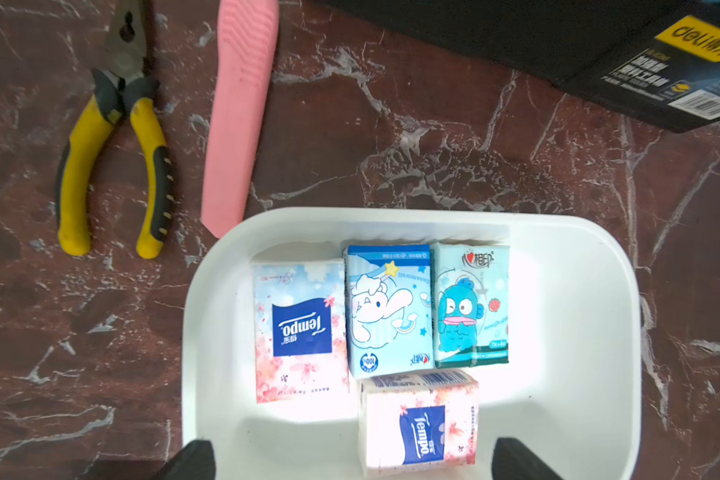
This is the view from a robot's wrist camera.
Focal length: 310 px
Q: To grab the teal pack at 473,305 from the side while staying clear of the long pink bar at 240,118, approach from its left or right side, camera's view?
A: right
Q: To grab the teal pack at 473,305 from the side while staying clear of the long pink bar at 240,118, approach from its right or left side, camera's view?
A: right
